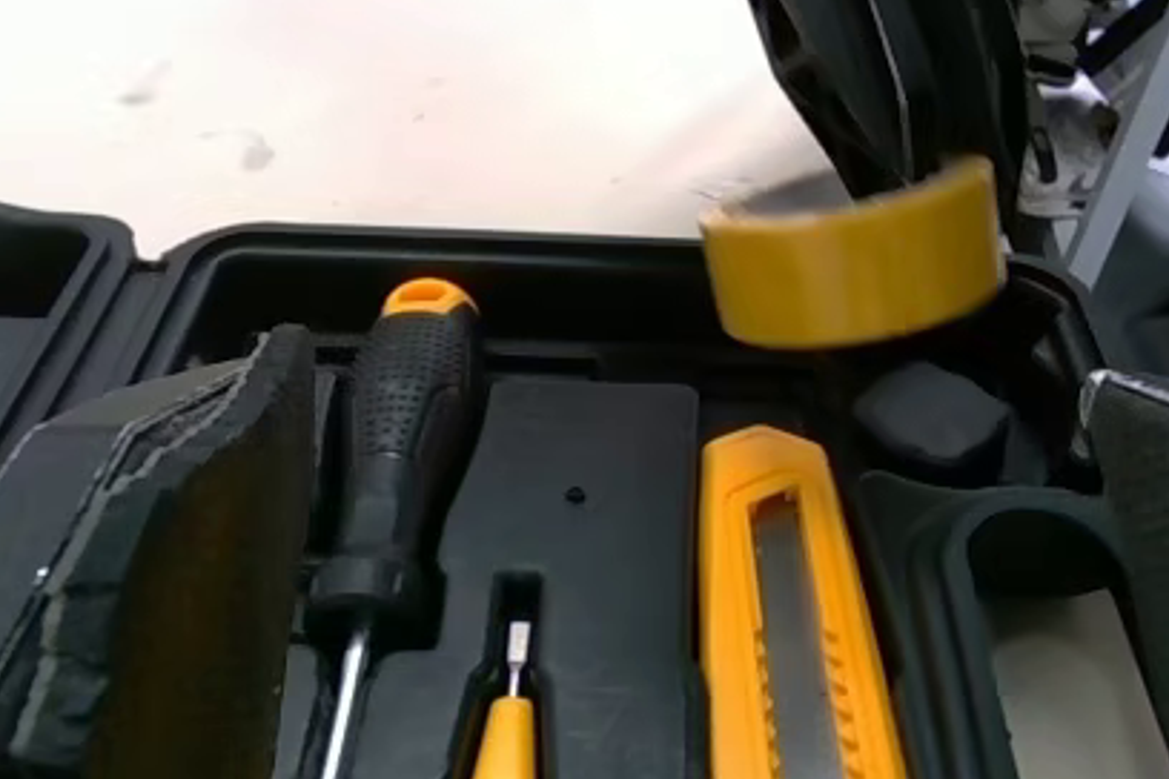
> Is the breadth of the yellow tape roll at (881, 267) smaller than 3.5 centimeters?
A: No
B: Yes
B
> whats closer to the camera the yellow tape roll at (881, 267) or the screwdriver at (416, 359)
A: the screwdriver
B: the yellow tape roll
B
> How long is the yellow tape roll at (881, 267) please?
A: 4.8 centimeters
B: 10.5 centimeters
A
